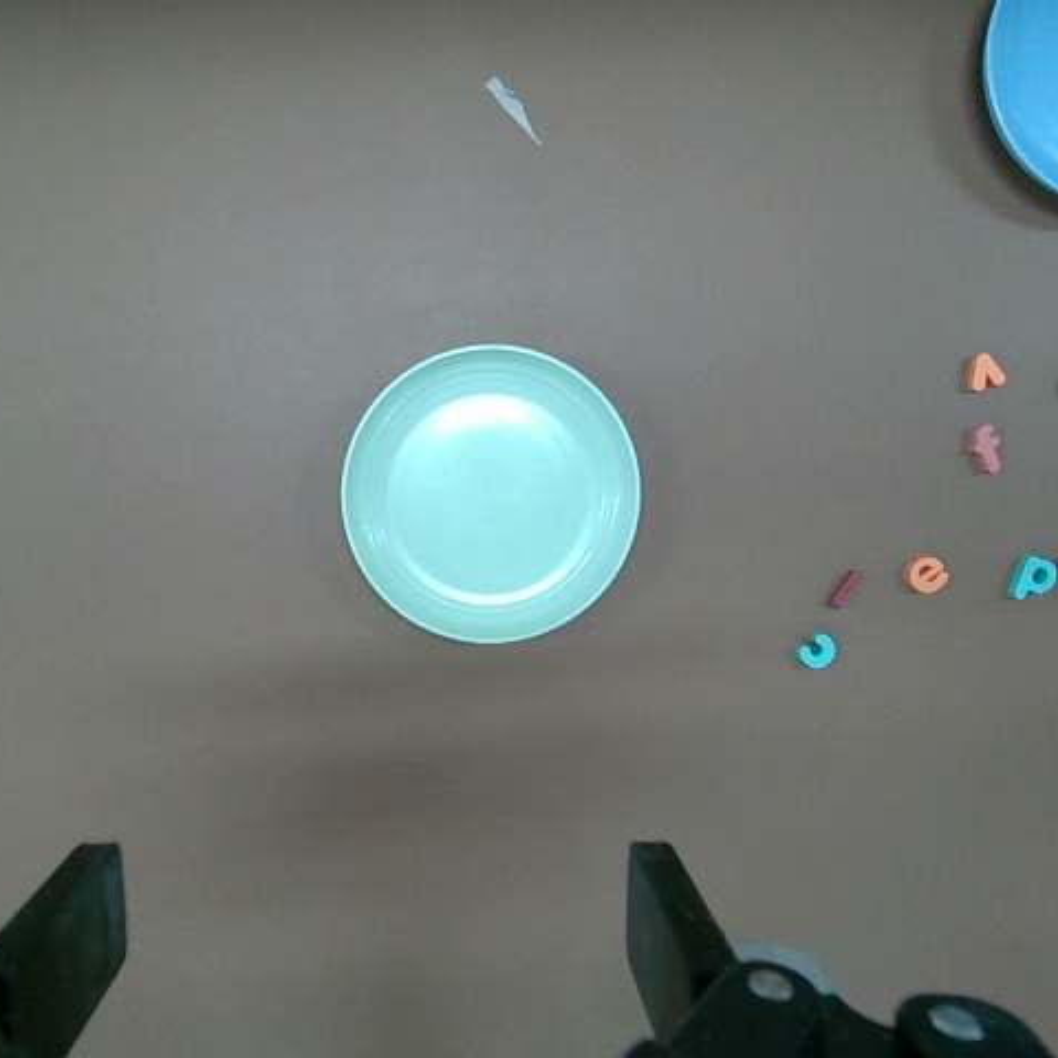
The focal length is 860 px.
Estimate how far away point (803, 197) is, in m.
0.572
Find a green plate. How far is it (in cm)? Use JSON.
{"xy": [492, 479], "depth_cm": 58.3}
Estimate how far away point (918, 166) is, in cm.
57.0
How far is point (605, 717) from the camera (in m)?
0.605
